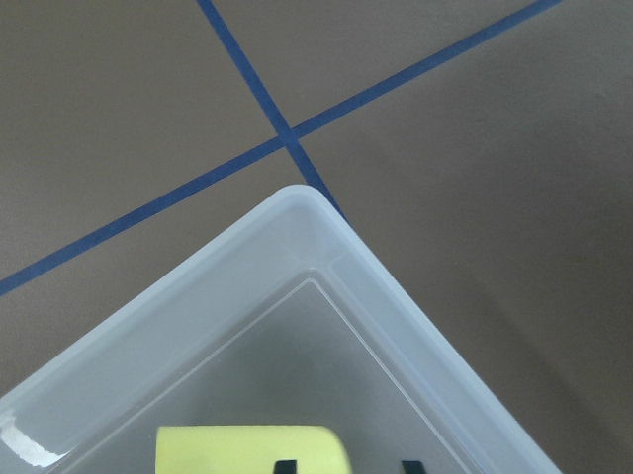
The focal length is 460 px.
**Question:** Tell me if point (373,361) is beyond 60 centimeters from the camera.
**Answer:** No.

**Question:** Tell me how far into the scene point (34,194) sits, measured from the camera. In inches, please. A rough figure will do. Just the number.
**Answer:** 13

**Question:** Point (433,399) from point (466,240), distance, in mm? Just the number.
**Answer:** 101

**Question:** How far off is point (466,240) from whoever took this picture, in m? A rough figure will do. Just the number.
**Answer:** 0.30

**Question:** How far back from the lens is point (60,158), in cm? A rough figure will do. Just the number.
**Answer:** 33

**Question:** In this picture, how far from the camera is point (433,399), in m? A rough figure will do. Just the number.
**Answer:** 0.27

